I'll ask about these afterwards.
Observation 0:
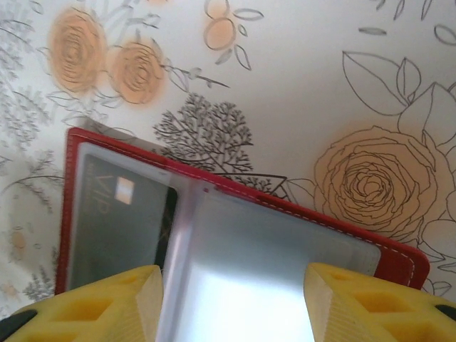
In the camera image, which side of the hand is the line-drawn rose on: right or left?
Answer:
Right
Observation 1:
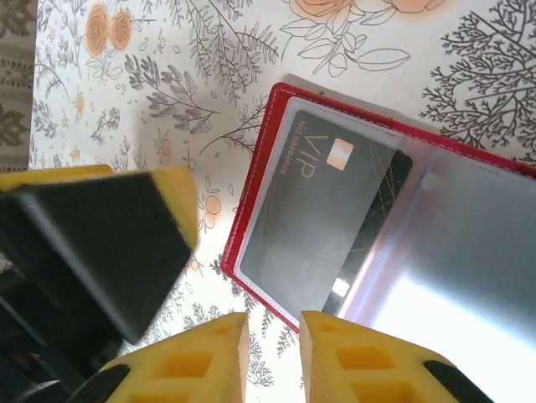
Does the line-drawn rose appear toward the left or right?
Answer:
Left
